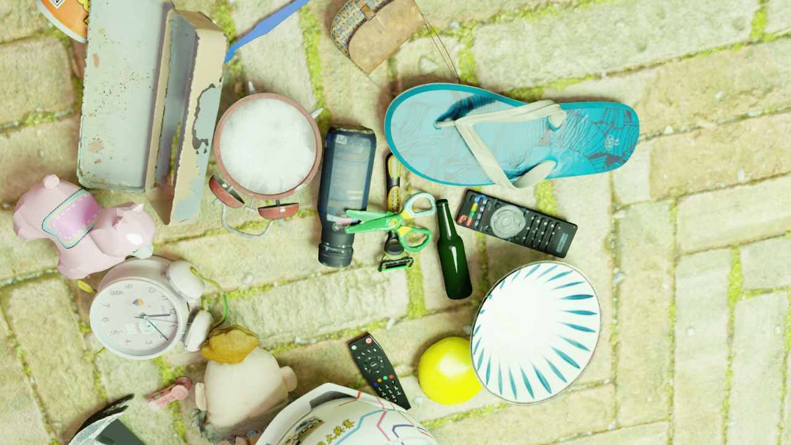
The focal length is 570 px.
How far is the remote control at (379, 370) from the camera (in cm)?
73.8
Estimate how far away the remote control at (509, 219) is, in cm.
67.9
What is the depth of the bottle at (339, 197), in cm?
63.5
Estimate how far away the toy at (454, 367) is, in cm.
72.7
